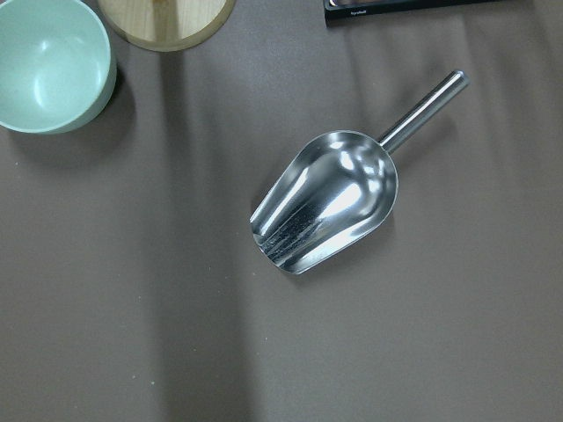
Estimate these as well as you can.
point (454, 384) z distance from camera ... 37.9 centimetres
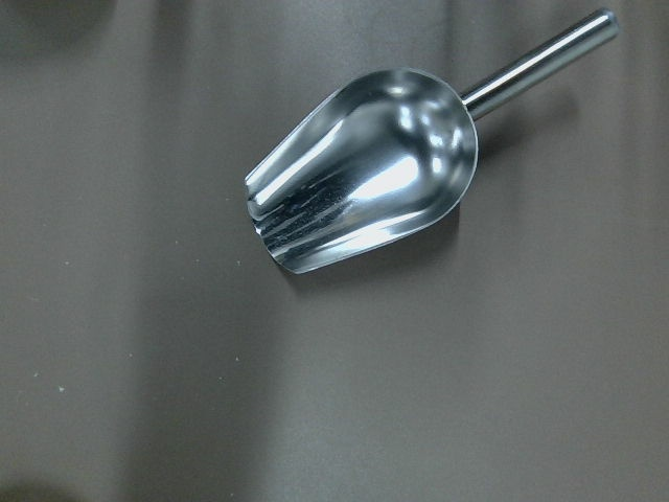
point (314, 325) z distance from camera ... 31.5 centimetres
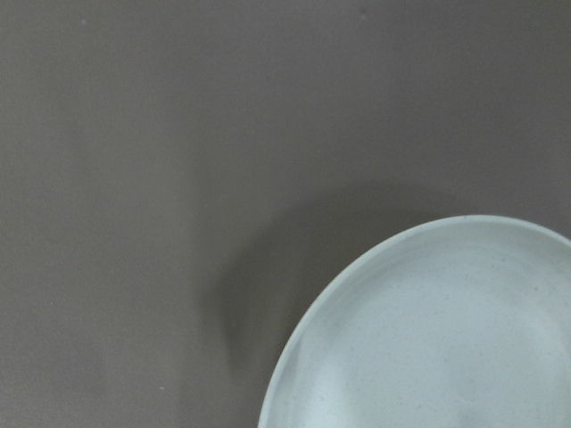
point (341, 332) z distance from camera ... 18.8 centimetres
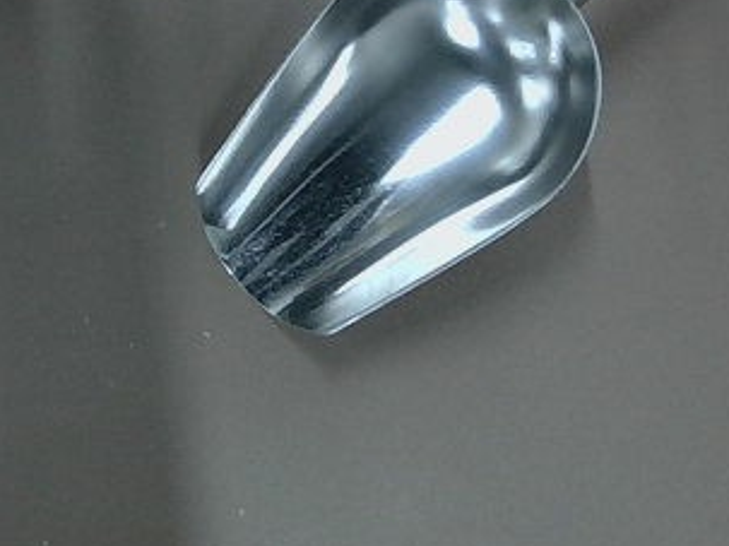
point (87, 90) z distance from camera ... 39.6 centimetres
